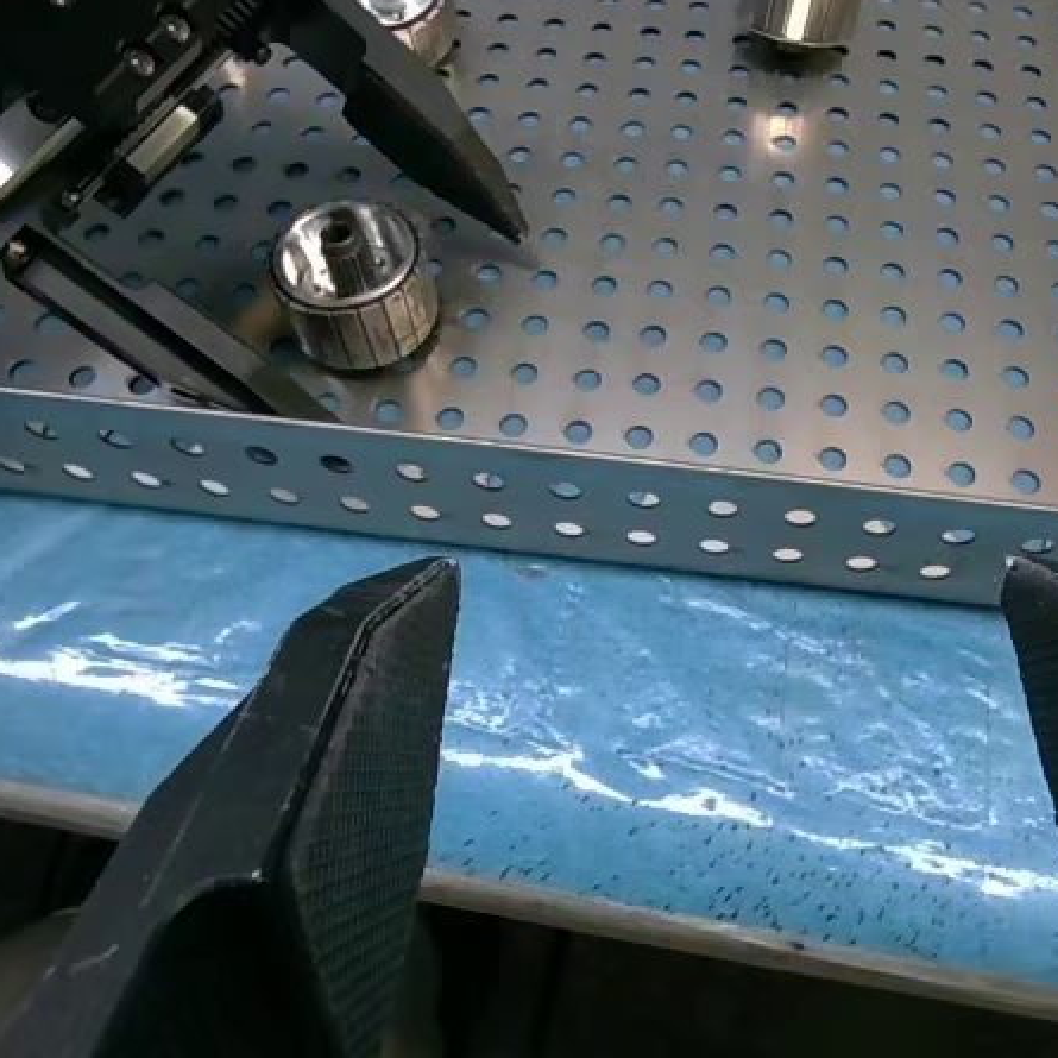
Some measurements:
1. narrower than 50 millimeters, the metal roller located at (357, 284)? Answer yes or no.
Yes.
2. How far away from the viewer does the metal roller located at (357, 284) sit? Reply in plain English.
Roughly 205 millimeters.
